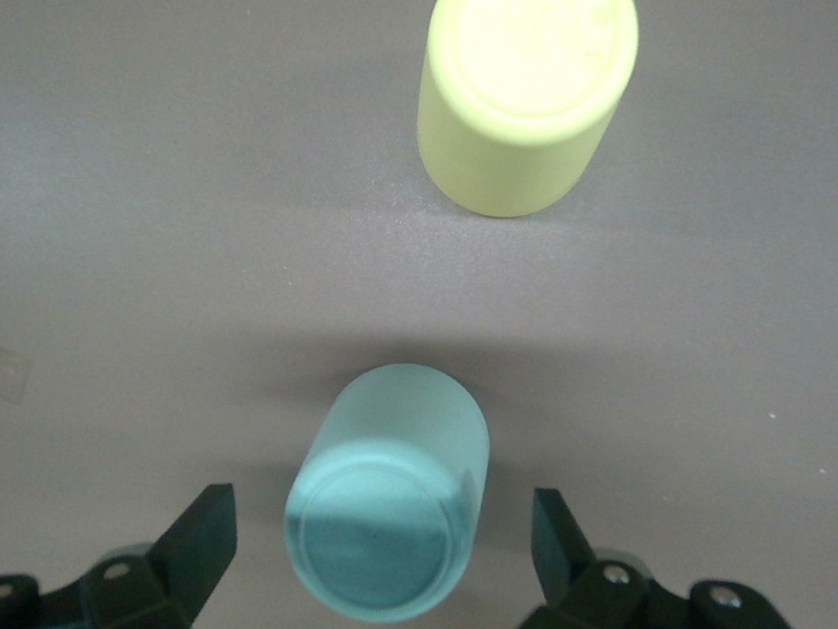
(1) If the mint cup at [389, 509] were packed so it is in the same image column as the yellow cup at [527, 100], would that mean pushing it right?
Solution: yes
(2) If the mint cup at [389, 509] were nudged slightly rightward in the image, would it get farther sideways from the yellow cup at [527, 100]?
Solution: no
